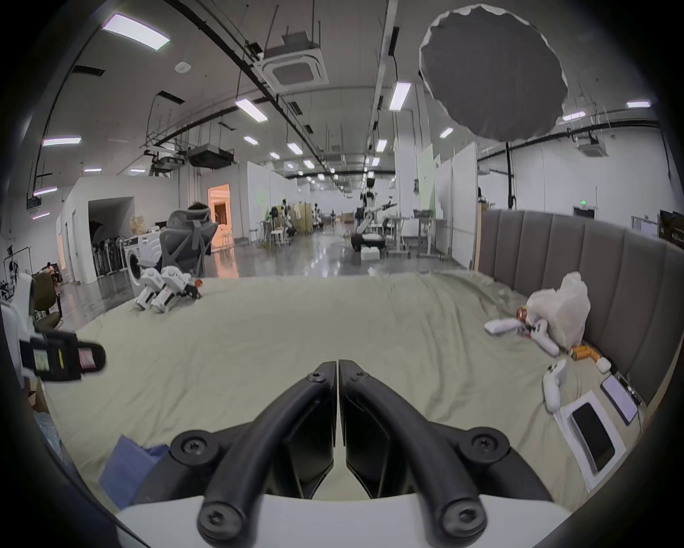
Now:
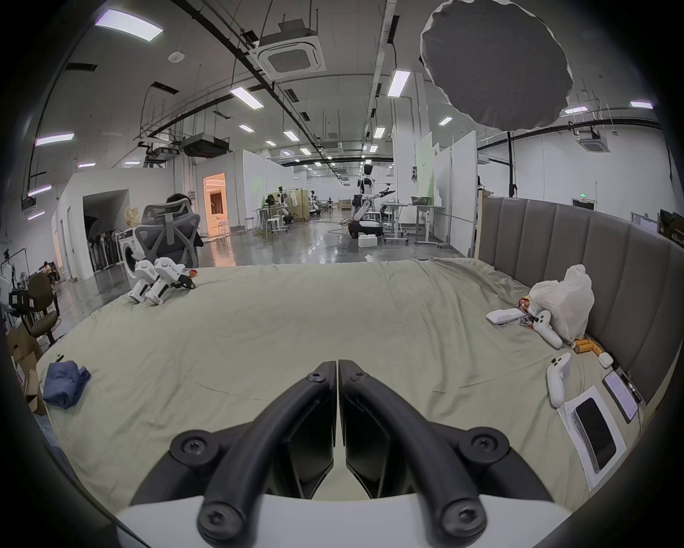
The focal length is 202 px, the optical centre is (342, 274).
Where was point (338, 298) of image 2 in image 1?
[341, 310]
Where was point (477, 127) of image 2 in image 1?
[476, 139]
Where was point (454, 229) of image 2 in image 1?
[455, 242]
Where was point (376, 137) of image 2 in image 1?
[378, 150]
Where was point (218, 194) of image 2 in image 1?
[222, 205]
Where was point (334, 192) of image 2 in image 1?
[337, 205]
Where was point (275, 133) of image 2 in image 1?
[279, 145]
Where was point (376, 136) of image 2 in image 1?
[378, 149]
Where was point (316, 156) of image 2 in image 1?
[319, 168]
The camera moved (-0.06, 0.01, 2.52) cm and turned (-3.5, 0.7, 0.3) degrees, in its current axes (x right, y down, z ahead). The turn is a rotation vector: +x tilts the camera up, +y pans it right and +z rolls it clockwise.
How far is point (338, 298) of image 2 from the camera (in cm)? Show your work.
Match in image 1: (341, 310)
Lens distortion: small
Without the rotation = (341, 310) rotated by (3.5, -0.7, -0.3) degrees = (339, 297)
Shift in x = 339 - 338 = 1 px, too small to triangulate
Depth by eye ≈ 64.3 cm
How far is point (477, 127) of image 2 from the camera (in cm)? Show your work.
Match in image 1: (476, 139)
Lens distortion: too large to triangulate
Depth by eye ≈ 501.2 cm
